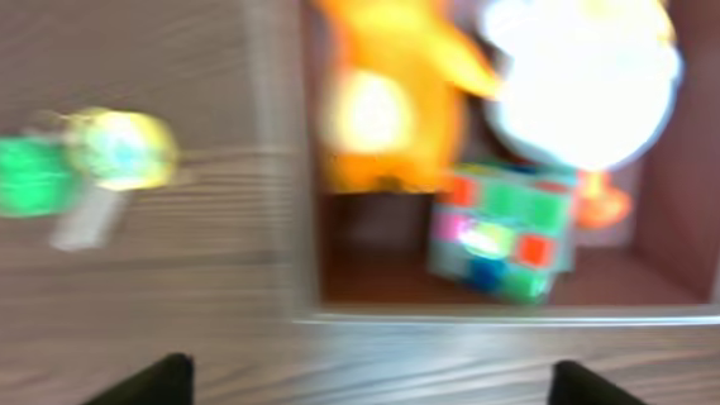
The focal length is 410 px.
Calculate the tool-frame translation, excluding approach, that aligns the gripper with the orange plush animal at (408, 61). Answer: Right 0.6 inches; up 2.3 inches
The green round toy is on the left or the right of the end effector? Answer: Left
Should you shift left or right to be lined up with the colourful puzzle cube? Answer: Right
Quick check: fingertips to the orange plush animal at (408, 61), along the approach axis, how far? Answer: 4.9 inches
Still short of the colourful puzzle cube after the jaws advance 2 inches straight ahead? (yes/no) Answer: Yes
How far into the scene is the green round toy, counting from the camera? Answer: 10.3 inches
